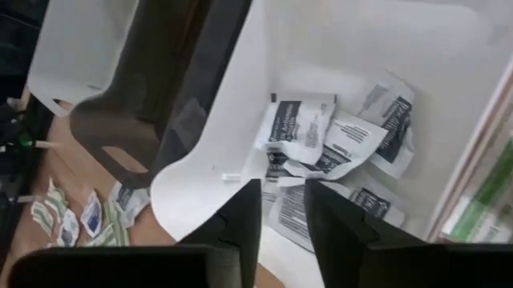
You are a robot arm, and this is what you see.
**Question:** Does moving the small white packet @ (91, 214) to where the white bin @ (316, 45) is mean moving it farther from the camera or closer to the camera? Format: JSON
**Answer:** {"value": "closer"}

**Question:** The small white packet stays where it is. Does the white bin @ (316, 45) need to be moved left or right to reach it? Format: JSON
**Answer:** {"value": "left"}

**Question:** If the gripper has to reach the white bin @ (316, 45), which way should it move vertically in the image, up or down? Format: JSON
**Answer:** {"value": "up"}

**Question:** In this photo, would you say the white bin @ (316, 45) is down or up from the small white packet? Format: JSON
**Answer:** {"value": "up"}

